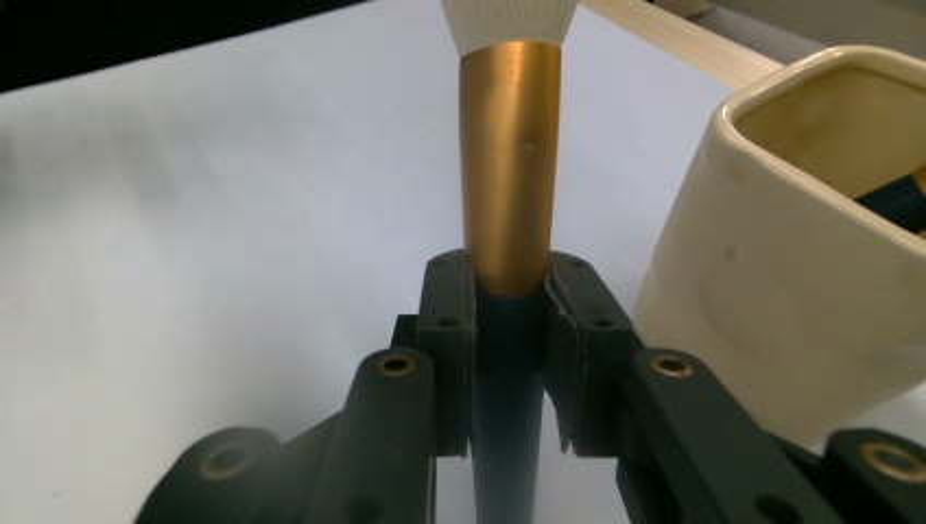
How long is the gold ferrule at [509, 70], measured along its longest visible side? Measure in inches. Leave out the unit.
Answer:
1.6
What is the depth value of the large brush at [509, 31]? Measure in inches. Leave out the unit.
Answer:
2.9
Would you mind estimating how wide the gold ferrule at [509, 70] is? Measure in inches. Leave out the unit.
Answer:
0.6
